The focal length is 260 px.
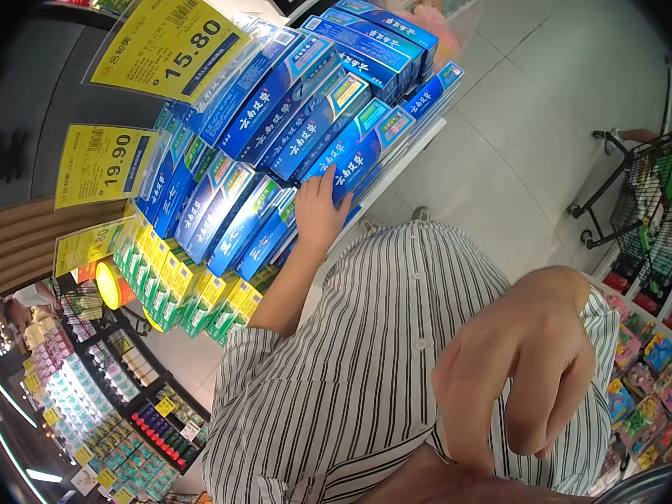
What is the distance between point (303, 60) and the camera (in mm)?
277

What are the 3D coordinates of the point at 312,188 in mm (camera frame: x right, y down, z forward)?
(-39, -105, 415)

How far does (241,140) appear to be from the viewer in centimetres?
32.1

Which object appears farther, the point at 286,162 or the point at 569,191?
the point at 569,191

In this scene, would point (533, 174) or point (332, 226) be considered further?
point (533, 174)

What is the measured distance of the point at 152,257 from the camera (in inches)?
18.00

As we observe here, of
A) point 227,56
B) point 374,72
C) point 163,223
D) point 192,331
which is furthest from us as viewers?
point 192,331

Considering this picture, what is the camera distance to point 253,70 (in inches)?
11.51

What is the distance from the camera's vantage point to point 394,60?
13.35 inches

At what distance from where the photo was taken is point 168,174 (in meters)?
0.394

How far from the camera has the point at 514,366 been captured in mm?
86

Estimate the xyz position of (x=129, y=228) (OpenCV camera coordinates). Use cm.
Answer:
(-47.4, -6.1, 44.9)

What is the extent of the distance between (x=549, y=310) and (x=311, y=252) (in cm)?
36.1

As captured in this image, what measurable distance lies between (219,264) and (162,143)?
27.0cm

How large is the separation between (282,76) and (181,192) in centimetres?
27.1

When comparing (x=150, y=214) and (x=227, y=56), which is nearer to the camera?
(x=227, y=56)

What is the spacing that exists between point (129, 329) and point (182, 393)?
2.828 ft

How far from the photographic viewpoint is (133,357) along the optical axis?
6.571ft

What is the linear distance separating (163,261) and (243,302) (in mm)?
207

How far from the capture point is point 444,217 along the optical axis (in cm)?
126.9

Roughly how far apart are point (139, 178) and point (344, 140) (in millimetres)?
411

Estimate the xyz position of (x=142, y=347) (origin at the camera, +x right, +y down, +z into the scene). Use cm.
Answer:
(-204.7, 97.7, 199.2)

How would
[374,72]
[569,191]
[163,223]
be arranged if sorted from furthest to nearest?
[569,191] → [163,223] → [374,72]
